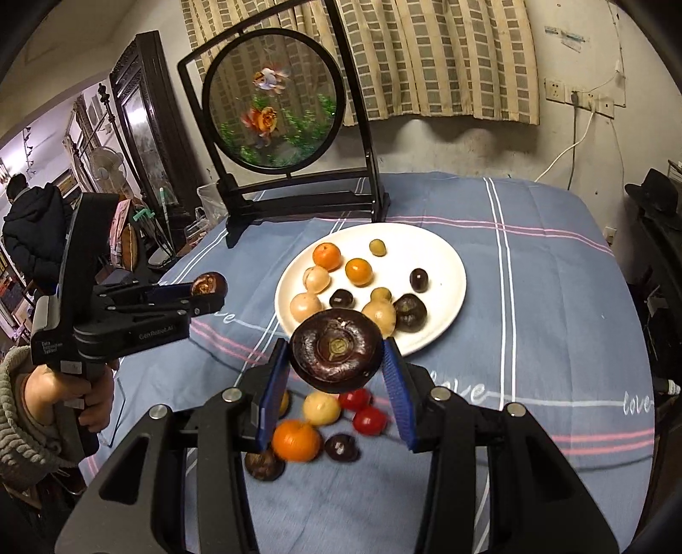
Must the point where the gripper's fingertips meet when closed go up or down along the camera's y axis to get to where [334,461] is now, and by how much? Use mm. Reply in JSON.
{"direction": "down", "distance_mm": 142}

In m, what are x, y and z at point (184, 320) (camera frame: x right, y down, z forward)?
(-0.105, 0.029, 0.155)

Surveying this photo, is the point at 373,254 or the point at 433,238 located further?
the point at 373,254

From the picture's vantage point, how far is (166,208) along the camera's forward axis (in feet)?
4.786

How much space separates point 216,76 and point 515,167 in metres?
1.053

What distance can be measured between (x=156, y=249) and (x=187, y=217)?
3.530 ft

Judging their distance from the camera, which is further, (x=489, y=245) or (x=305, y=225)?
(x=305, y=225)

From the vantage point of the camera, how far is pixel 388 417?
0.231 meters

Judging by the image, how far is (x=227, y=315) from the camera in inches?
15.65

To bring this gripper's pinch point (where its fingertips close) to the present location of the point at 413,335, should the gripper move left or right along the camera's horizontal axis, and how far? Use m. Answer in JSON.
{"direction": "right", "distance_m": 0.086}

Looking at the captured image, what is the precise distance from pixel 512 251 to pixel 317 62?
1.388ft

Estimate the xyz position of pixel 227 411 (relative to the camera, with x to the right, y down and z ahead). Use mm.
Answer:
(-33, 40, 67)

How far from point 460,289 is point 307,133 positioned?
36.3 cm

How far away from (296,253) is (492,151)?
2.930 feet

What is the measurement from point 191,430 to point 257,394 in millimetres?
27

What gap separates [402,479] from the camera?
18.0cm

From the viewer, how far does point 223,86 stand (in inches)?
14.58

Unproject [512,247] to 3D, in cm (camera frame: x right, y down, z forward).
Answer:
(26.4, -4.6, 33.1)

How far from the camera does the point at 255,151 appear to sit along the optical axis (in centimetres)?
46.6

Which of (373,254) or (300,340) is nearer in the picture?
(300,340)

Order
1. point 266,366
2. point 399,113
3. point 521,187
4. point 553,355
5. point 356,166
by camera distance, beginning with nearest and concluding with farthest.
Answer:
point 266,366 < point 553,355 < point 521,187 < point 399,113 < point 356,166

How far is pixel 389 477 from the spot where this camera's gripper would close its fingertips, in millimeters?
163

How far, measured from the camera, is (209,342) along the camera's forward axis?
35.4 cm

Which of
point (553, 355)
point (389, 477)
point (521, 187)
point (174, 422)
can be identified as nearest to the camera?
point (174, 422)

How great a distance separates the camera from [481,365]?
23.8 cm

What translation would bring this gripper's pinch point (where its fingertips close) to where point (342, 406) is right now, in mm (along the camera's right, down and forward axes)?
(4, 92, 111)

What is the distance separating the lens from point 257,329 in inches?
14.35
